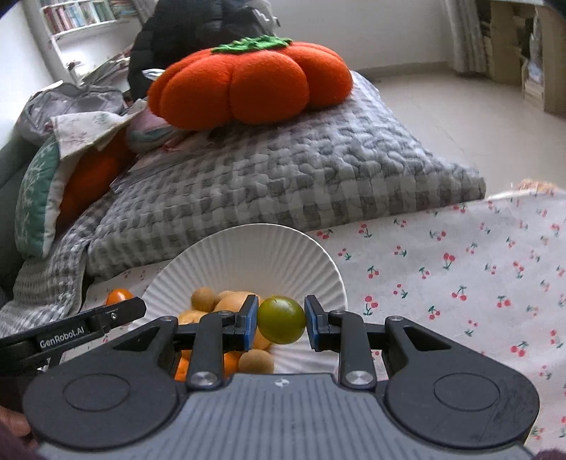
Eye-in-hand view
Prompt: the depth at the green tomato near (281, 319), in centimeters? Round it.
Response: 13

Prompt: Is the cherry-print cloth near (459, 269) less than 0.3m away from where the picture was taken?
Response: Yes

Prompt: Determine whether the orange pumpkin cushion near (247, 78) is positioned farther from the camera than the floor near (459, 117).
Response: No

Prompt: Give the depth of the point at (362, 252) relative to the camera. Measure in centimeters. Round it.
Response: 25

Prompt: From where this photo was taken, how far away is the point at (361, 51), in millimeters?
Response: 1627

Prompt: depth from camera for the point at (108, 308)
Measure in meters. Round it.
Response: 0.16

